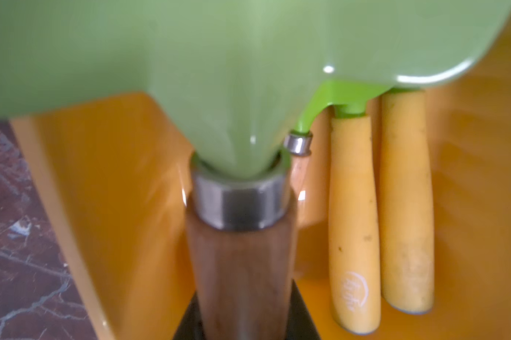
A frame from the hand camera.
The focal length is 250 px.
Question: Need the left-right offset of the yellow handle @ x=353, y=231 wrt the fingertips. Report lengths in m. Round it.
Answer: 0.05 m to the right.

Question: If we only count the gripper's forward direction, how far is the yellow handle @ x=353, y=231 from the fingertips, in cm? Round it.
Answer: Around 2 cm.

